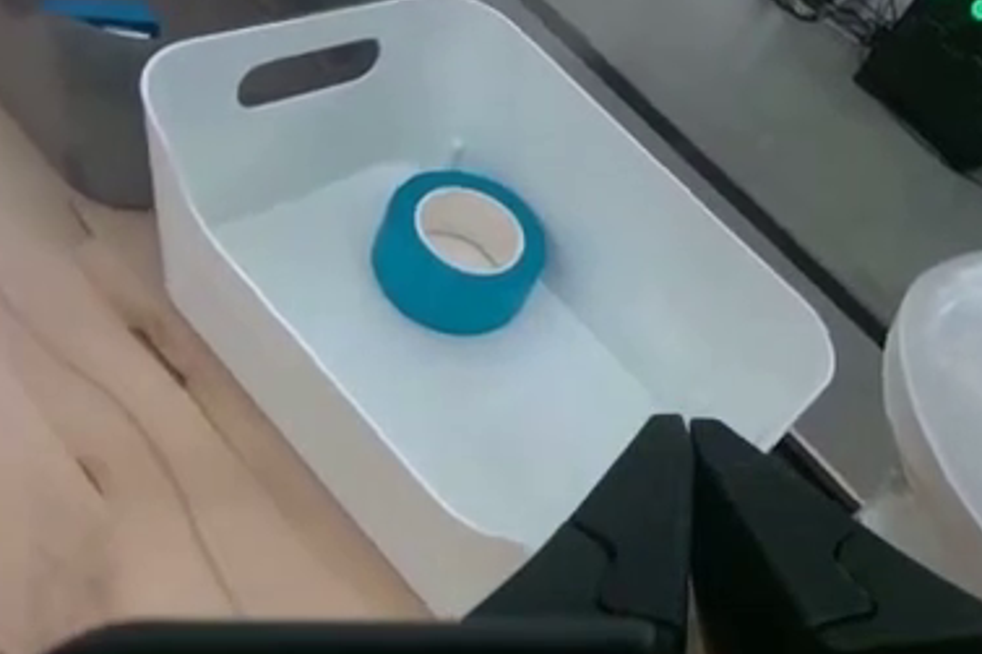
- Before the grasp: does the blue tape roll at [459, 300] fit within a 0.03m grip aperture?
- no
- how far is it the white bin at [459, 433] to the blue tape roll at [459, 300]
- Best guess: 0.048m.
